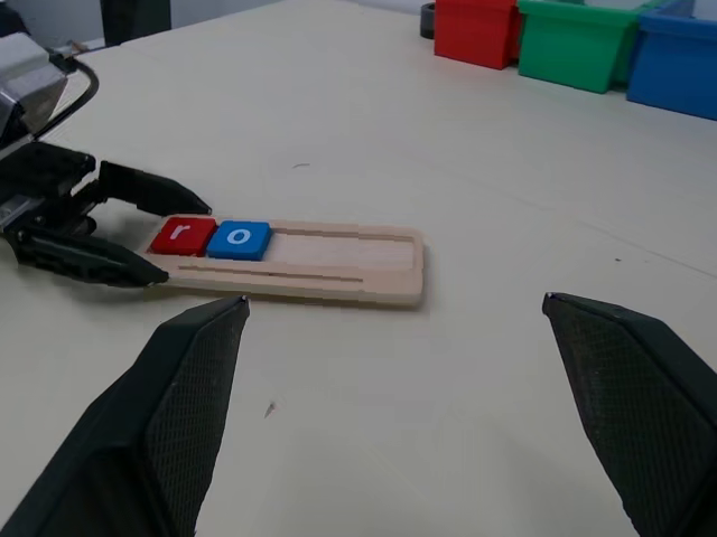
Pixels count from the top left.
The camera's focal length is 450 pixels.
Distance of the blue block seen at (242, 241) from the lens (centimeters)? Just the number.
26.4
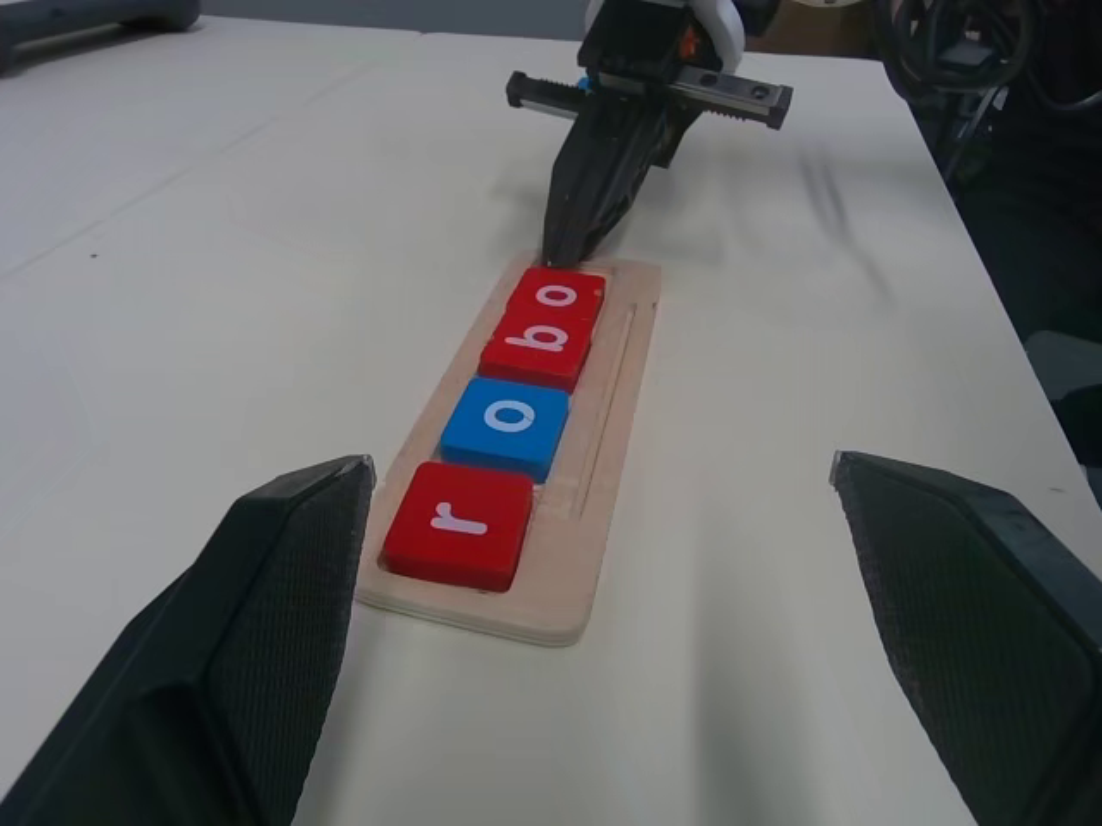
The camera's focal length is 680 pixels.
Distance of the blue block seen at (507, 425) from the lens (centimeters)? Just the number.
18.8
